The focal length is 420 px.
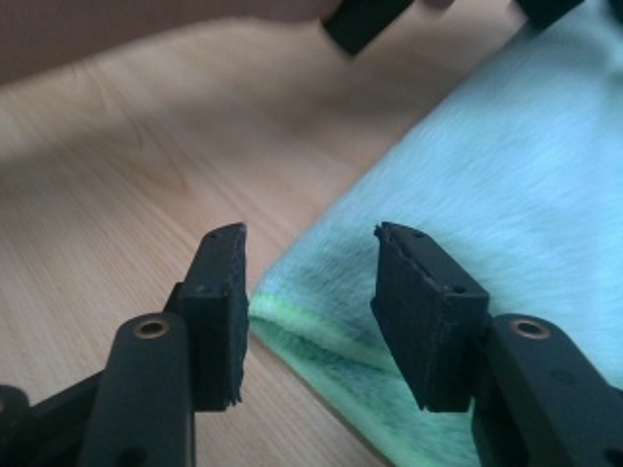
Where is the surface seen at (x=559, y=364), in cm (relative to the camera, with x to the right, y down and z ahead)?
(3.4, 1.8, 6.1)

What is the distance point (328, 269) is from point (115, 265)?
8.4cm

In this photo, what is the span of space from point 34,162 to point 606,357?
234 mm

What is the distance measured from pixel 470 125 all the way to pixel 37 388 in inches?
7.14

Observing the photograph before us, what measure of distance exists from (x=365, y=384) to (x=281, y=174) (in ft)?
0.30

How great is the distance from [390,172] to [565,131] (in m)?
0.07

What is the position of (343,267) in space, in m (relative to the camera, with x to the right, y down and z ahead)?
(0.009, 0.010, 0.120)

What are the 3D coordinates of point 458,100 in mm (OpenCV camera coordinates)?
(61, -56, 183)

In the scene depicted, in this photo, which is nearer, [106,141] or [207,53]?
[106,141]

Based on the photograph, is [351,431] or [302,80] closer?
[351,431]

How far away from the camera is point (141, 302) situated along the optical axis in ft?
0.47

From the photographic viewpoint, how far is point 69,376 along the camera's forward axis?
128mm

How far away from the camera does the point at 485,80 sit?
190mm

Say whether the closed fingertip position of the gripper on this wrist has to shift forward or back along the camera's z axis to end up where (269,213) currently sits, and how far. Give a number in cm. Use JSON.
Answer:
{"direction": "forward", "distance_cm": 5.1}

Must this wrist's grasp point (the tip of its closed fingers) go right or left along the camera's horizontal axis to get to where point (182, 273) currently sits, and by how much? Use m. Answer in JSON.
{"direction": "left", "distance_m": 0.046}

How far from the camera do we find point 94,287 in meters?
0.15

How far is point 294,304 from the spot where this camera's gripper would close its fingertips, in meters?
0.02

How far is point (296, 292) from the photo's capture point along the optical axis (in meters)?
0.12

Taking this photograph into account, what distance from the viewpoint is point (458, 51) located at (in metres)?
0.22

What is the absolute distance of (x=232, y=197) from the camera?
16.9cm

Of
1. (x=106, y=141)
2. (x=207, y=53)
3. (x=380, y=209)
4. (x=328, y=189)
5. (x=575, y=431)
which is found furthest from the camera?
(x=207, y=53)

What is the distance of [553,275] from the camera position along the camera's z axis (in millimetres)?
129

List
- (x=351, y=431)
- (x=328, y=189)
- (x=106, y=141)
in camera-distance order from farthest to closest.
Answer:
(x=106, y=141), (x=328, y=189), (x=351, y=431)

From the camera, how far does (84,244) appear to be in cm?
15.9

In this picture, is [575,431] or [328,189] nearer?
[575,431]

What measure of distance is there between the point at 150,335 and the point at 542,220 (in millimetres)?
134

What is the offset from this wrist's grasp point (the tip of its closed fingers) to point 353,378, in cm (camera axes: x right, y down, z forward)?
(1.3, 3.5, 1.0)
